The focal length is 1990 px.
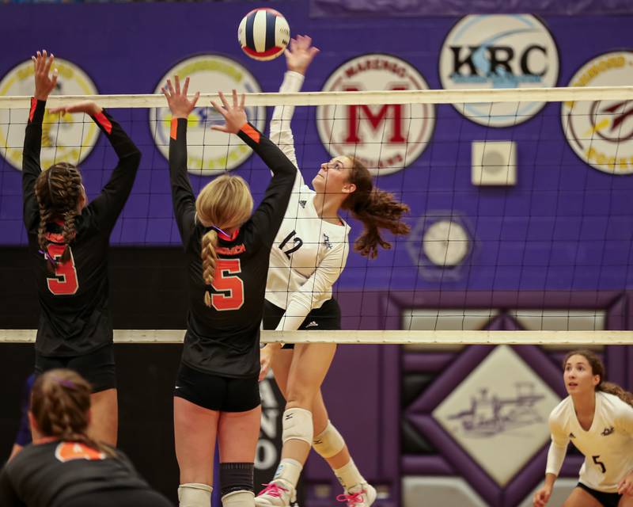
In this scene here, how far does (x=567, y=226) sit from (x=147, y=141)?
3.49 metres

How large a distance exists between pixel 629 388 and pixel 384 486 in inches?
81.7

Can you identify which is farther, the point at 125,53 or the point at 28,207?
the point at 125,53

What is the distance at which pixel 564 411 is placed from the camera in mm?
12484

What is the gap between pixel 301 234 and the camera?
10836mm

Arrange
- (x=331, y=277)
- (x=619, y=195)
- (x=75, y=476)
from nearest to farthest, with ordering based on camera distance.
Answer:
(x=75, y=476) < (x=331, y=277) < (x=619, y=195)

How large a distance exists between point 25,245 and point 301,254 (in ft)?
18.7

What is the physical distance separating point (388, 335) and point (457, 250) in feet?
17.1

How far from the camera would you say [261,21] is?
455 inches

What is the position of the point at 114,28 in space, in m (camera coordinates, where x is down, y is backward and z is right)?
(-1.85, -16.39, -1.67)

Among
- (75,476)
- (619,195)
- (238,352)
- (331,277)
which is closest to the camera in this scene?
(75,476)

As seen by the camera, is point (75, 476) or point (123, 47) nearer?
point (75, 476)

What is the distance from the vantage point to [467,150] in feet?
52.1

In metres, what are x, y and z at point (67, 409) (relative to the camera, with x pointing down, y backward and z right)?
(0.50, -6.34, -0.80)

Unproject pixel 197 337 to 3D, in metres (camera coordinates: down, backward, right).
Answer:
(0.37, -8.73, -0.52)

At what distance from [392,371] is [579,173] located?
2177 mm

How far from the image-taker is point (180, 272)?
618 inches

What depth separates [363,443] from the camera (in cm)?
1579

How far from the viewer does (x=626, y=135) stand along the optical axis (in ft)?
51.1

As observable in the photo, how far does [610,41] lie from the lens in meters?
15.8

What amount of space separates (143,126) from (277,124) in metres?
5.70

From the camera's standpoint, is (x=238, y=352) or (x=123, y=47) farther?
(x=123, y=47)

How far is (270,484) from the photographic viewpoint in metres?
9.98
